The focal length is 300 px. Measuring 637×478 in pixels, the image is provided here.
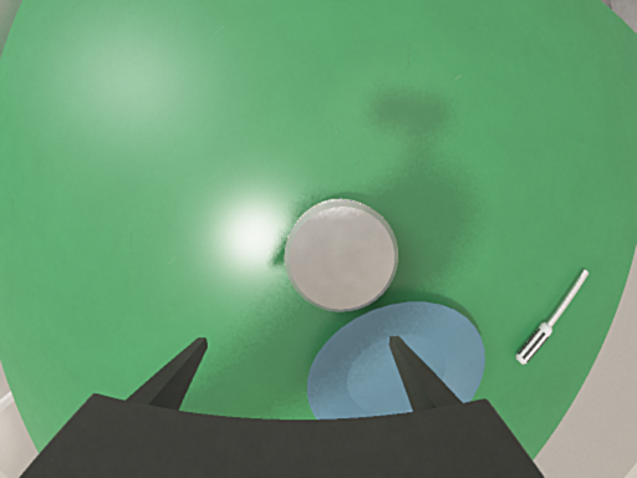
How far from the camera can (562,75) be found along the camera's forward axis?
0.217 meters

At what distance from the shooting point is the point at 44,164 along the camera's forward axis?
0.237 meters

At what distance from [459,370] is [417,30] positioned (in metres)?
0.326

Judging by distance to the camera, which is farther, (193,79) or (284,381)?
(284,381)

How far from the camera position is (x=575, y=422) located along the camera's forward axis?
1.159 meters

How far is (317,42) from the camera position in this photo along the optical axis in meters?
0.220

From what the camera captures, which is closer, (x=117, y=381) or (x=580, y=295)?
(x=580, y=295)

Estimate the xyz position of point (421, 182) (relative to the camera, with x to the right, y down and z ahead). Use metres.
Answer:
(0.086, -0.047, 0.241)

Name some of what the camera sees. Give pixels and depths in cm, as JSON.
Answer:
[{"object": "screwdriver", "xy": [545, 326], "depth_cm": 25.4}, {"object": "plate", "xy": [370, 367], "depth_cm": 26.9}, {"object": "can", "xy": [341, 255], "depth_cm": 21.7}]

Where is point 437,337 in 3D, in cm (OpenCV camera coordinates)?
(11.2, 9.3, 26.0)

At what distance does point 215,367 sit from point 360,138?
0.255 metres

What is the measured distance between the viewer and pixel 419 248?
252mm

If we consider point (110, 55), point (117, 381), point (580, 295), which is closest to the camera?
point (110, 55)

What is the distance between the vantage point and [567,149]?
232mm

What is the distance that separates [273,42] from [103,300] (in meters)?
0.306

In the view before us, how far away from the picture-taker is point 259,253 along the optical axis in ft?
0.831

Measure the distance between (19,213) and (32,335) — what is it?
17.5 centimetres

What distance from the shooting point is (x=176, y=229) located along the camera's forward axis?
25.0cm
